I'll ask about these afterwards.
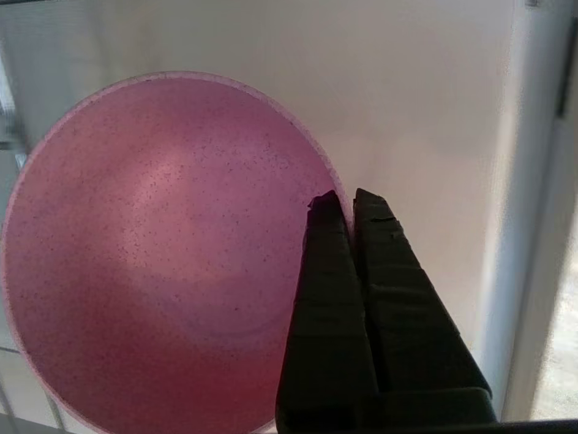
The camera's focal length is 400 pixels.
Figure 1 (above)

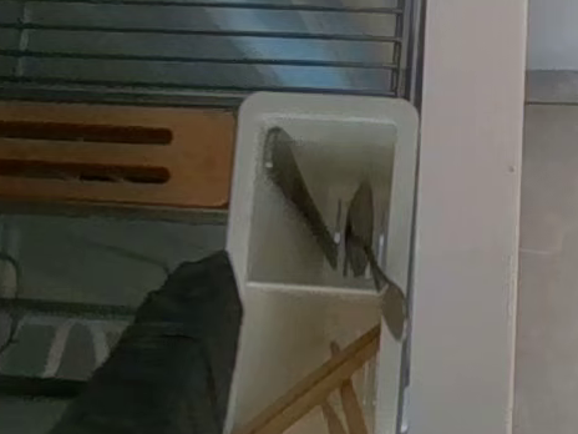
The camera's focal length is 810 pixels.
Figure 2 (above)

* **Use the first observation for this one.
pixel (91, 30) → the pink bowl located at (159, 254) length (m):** 0.156
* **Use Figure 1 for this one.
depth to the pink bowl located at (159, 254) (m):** 0.186
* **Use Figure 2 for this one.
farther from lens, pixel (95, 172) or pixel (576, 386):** pixel (576, 386)
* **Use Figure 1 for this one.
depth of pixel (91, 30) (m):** 0.249
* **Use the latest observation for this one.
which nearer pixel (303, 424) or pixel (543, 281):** pixel (303, 424)
